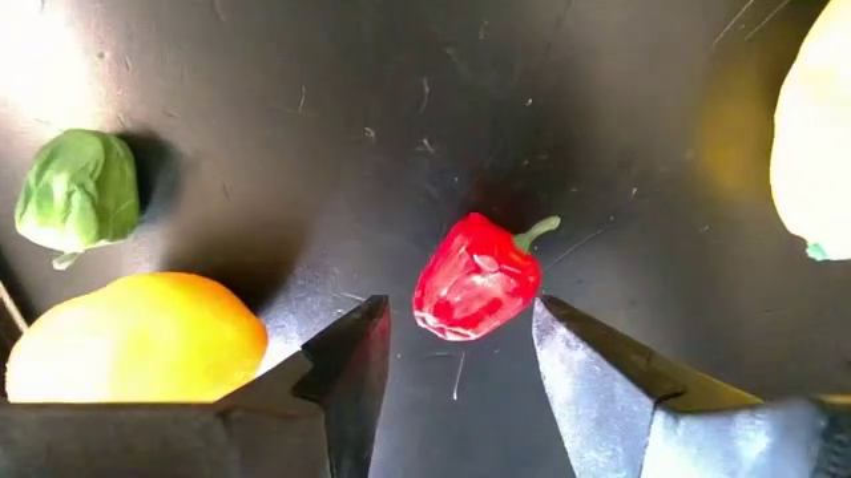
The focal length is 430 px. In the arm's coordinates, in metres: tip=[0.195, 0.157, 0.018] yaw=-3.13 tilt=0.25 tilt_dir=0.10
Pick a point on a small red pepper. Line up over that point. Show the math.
Small red pepper: at (475, 282)
Going straight down, the gripper lands at: (468, 317)
Error right in the picture ≈ 0.001 m
Error up in the picture ≈ 0.012 m
Picture right, in the arm's axes = (cos(yaw), sin(yaw)) = (cos(-3.13), sin(-3.13)) = (-1.000, -0.012)
Picture up, in the arm's axes = (-sin(yaw), cos(yaw)) = (0.012, -1.000)
Move = error right × picture right + error up × picture up = 0.001 × (-1.000, -0.012) + 0.012 × (0.012, -1.000) = (-0.001, -0.012) m
Target = tip + move = (0.195, 0.157) + (-0.001, -0.012) = (0.194, 0.145) m
Length of the move = √((-0.001)² + (-0.012)²) = 0.012 m
Lined up already (within 0.02 m)? 0.012 < 0.02, so yes
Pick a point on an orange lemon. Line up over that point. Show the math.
Orange lemon: at (133, 336)
Going straight down, the gripper lands at: (468, 317)
Error right in the picture ≈ -0.086 m
Error up in the picture ≈ -0.005 m
Picture right, in the arm's axes = (cos(yaw), sin(yaw)) = (cos(-3.13), sin(-3.13)) = (-1.000, -0.012)
Picture up, in the arm's axes = (-sin(yaw), cos(yaw)) = (0.012, -1.000)
Move = error right × picture right + error up × picture up = -0.086 × (-1.000, -0.012) + (-0.005) × (0.012, -1.000) = (0.086, 0.006) m
Target = tip + move = (0.195, 0.157) + (0.086, 0.006) = (0.281, 0.163) m
Length of the move = √(0.086² + 0.006²) = 0.086 m
Lined up already (within 0.02 m)? 0.086 ≥ 0.02, so no
